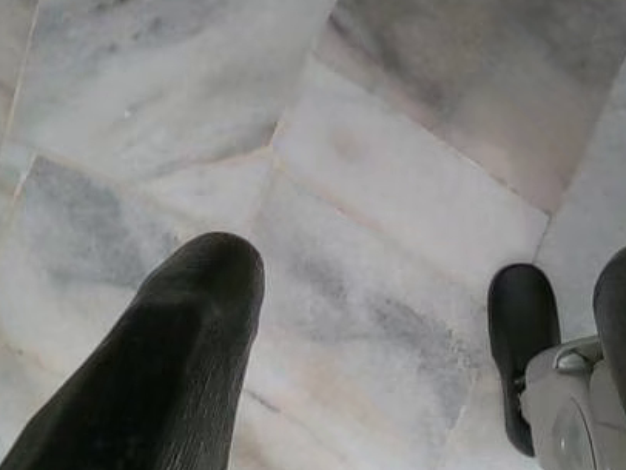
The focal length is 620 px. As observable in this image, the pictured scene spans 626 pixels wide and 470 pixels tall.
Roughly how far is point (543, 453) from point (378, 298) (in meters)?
0.270

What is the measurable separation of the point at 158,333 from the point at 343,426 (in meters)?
0.576

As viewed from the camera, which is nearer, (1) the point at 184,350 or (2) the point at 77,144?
(1) the point at 184,350

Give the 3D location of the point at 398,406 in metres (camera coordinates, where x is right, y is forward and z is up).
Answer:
(0.086, 0.609, -0.171)

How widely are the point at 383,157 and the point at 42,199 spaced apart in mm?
358

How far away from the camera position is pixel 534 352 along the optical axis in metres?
0.549

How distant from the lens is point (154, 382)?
0.066m

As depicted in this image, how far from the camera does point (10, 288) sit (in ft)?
2.234

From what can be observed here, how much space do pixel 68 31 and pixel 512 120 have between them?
1.546ft

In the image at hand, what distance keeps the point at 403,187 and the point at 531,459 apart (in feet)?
0.975

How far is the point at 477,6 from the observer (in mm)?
606

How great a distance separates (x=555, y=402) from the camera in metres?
0.346

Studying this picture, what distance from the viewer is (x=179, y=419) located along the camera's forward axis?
64 millimetres

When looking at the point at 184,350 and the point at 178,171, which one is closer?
the point at 184,350

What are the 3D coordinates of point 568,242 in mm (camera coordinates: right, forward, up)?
(250, 585, -8)

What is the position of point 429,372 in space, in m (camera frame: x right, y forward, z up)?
(0.116, 0.605, -0.137)

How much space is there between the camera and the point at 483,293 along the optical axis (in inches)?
23.55

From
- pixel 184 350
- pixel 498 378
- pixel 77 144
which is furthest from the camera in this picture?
pixel 77 144

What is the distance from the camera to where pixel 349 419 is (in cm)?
61.6

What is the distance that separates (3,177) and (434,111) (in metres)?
0.454

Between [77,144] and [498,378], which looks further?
[77,144]

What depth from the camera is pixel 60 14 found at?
688 millimetres

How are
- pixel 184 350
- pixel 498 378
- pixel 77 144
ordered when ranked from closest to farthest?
pixel 184 350, pixel 498 378, pixel 77 144
